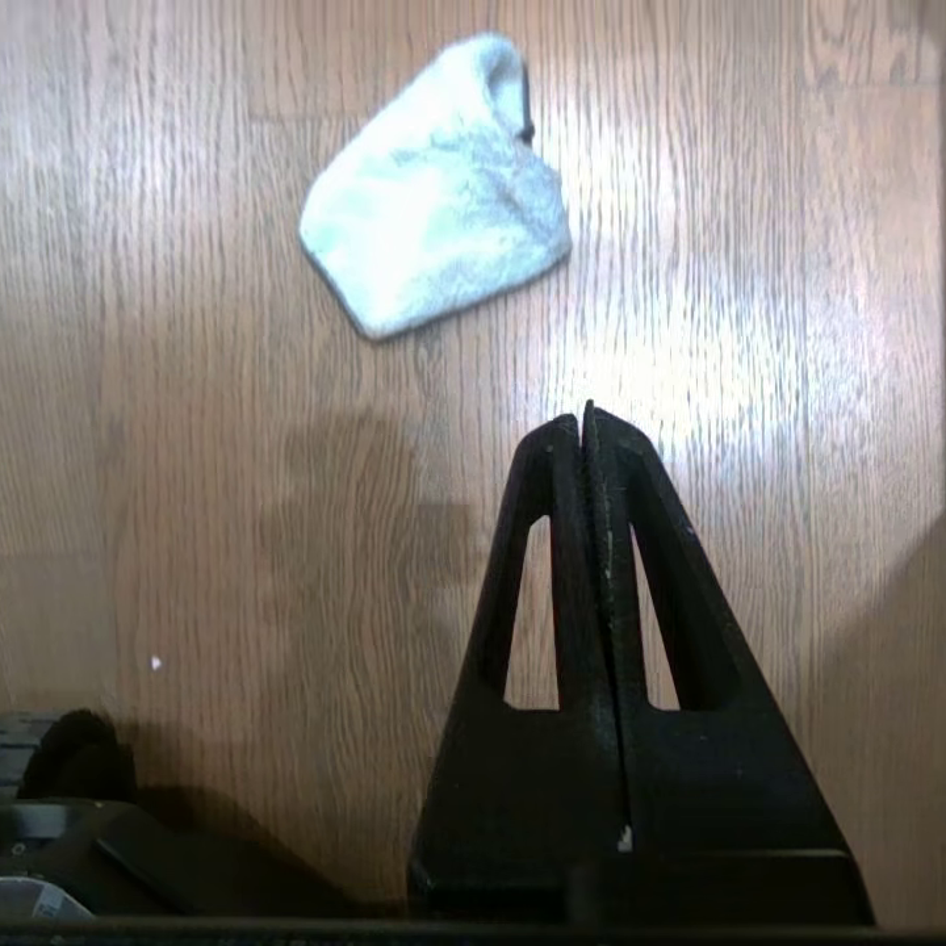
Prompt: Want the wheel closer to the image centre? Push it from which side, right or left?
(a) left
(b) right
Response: a

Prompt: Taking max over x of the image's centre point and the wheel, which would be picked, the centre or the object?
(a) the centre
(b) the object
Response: a

